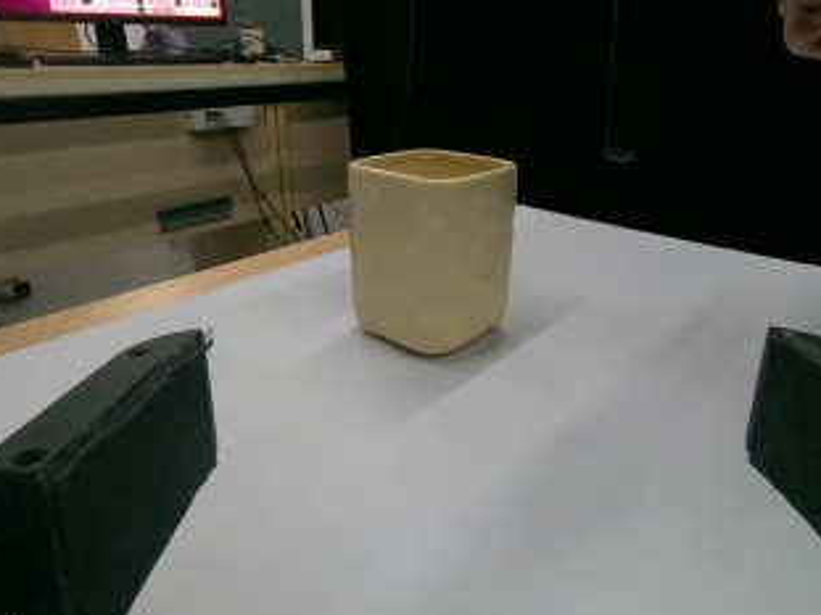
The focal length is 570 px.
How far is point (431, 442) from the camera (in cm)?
28.0
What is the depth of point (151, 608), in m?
0.20
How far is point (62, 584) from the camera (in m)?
0.06
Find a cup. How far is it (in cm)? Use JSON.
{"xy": [434, 196], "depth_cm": 30.5}
